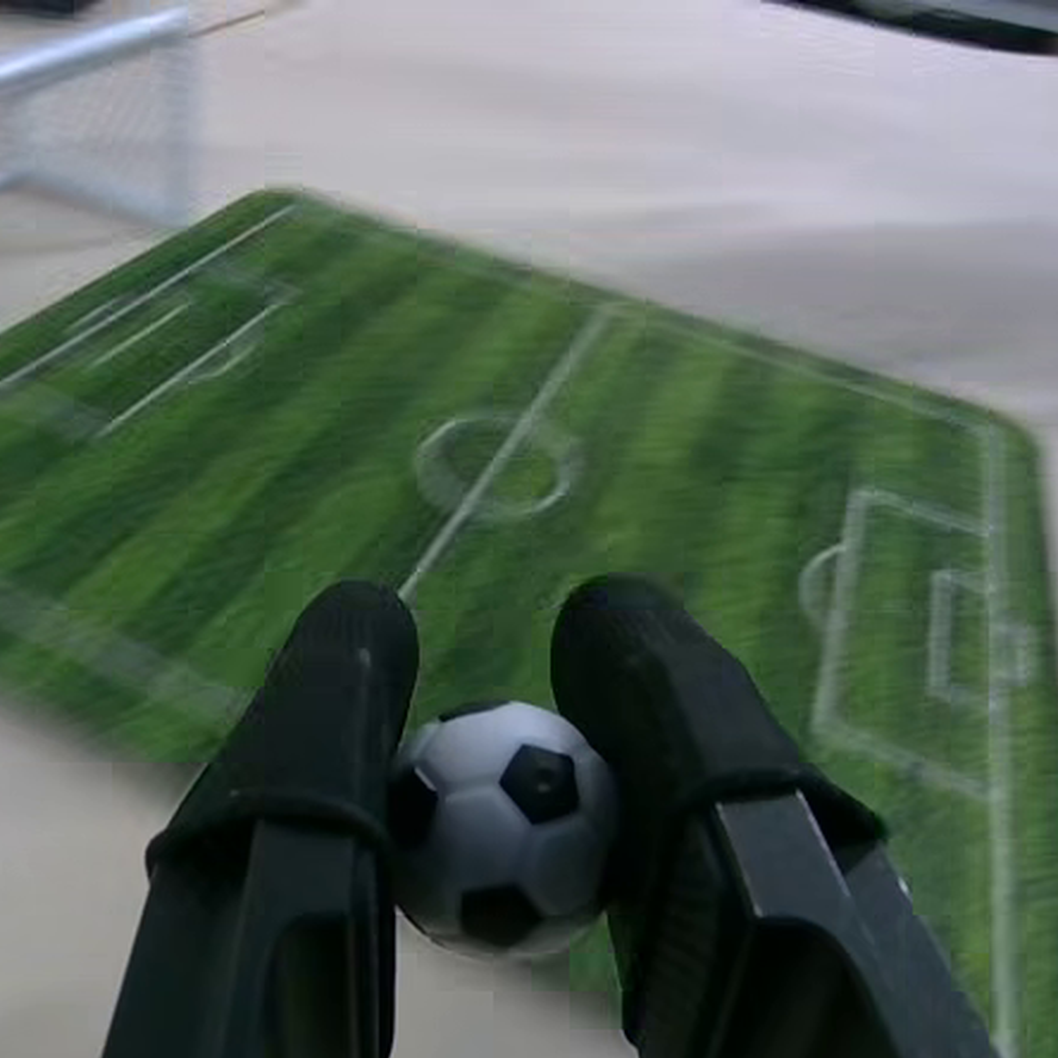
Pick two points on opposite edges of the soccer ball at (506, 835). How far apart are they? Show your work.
Real size ≈ 2.1 cm
Opposite edges: (506, 704), (506, 954)
Size in pixels = 954 - 704 = 250 px
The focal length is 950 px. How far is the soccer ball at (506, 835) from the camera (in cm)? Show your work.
Distance = focal length · real size / size in pixels = 950 · 2.1 / 250 = 8.0 cm
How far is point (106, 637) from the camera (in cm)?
15.6
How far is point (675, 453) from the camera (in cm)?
21.2
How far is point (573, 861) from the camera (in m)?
0.075
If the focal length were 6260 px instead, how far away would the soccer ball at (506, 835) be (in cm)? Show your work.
Distance = focal length · real size / size in pixels = 6260 · 2.1 / 250 = 52.6 cm
